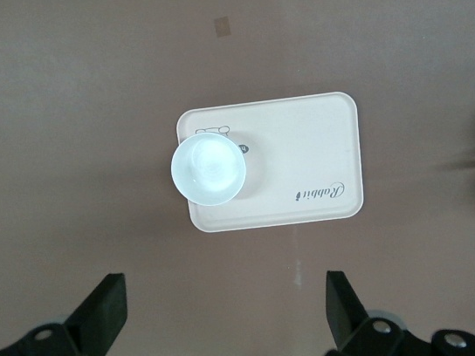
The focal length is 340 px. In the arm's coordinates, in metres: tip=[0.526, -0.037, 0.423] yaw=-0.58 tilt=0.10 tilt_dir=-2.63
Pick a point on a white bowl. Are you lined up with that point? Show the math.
White bowl: at (208, 166)
Spot straight below the gripper: (254, 143)
Error right in the picture ≈ -0.078 m
Error up in the picture ≈ -0.037 m
Picture right, in the arm's axes = (cos(yaw), sin(yaw)) = (cos(-0.58), sin(-0.58)) = (0.836, -0.548)
Picture up, in the arm's axes = (-sin(yaw), cos(yaw)) = (0.548, 0.836)
Move = error right × picture right + error up × picture up = -0.078 × (0.836, -0.548) + (-0.037) × (0.548, 0.836) = (-0.085, 0.012) m
New position = tip + move = (0.526, -0.037) + (-0.085, 0.012) = (0.441, -0.025) m
Length of the move = √((-0.085)² + 0.012²) = 0.086 m
Lined up (within 0.02 m)? 0.086 ≥ 0.02, so no
